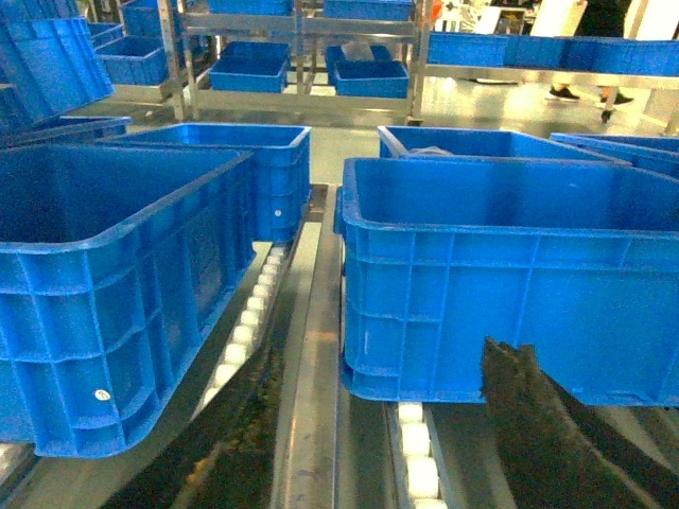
From the camera's viewpoint, the farther of the spot at pixel (99, 262) and the spot at pixel (619, 473) is the spot at pixel (99, 262).
Relative to the camera, the spot at pixel (605, 283) sits at a depth of 13.0 inches.
The camera is separated from the spot at pixel (42, 264) by 9.8 inches.
The spot at pixel (42, 264) lies at a distance from the spot at pixel (619, 473) of about 11.3 inches.
The spot at pixel (138, 432) has a depth from the camera of 12.6 inches.
The depth of the spot at pixel (377, 294) is 13.2 inches.
The spot at pixel (517, 316) is at a depth of 13.4 inches.
